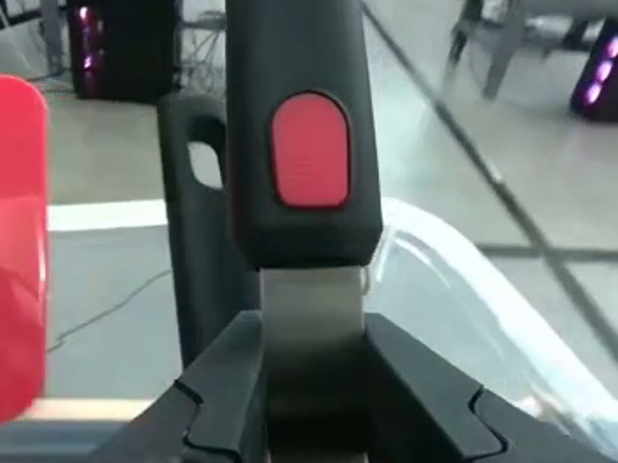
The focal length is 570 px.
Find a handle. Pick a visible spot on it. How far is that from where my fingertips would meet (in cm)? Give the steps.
Where the fingertips would meet: at (311, 350), depth ≈ 11.0 cm
Handle: at (302, 166), depth ≈ 9.4 cm
Ahead = object depth - fingertip depth = 9.4 - 11.0 = -1.6 cm
Right of the fingertips ≈ -0.3 cm
Down from the fingertips ≈ -3.3 cm
Straight-line distance = √(ahead² + right² + down²) = √((-1.6)² + (-0.3)² + (-3.3)²) = 3.7 cm
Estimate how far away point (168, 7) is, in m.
2.503
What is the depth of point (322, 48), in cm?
9.5
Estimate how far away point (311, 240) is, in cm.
9.3
